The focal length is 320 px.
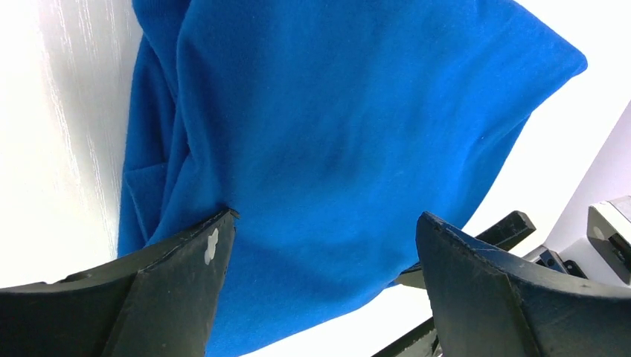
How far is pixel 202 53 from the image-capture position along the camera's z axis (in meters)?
0.107

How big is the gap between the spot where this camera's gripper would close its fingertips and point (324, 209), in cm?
2.4

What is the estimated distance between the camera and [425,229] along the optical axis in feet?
0.441

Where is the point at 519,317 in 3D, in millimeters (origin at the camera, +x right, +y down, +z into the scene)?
(43, 30, 69)

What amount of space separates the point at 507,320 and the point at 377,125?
0.367 ft

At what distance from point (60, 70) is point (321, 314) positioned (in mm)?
178

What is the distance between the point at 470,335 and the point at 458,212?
18.1 centimetres

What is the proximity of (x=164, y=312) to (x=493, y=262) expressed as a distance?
91 mm

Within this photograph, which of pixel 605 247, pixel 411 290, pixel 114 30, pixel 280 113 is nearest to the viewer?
pixel 114 30

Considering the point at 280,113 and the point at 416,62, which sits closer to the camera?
the point at 280,113

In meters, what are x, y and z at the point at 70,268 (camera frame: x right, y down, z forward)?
(-0.100, 0.036, 0.127)

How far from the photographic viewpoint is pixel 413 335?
1.444 feet

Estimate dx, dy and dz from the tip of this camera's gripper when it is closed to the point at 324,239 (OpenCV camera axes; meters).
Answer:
(0.002, 0.016, 0.038)

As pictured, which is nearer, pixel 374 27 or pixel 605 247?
pixel 374 27

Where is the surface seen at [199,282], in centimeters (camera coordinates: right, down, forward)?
(-4.2, 3.6, 11.1)

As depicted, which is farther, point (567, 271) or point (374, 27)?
point (567, 271)

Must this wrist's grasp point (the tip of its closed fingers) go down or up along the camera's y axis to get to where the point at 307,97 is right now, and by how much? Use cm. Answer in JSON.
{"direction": "up", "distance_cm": 5.3}

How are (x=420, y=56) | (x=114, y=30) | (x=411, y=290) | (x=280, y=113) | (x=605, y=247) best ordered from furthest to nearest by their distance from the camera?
(x=411, y=290), (x=605, y=247), (x=420, y=56), (x=280, y=113), (x=114, y=30)

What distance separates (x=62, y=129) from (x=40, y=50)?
0.024m

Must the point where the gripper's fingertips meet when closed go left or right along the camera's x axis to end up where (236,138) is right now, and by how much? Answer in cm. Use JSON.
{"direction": "left", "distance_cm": 3.3}

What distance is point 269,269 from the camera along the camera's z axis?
0.171 metres

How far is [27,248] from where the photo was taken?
0.377 ft

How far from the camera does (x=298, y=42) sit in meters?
0.121

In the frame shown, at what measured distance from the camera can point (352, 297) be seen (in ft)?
0.718

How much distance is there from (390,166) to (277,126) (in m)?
0.081

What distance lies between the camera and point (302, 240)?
177 millimetres

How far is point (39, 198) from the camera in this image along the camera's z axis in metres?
0.110
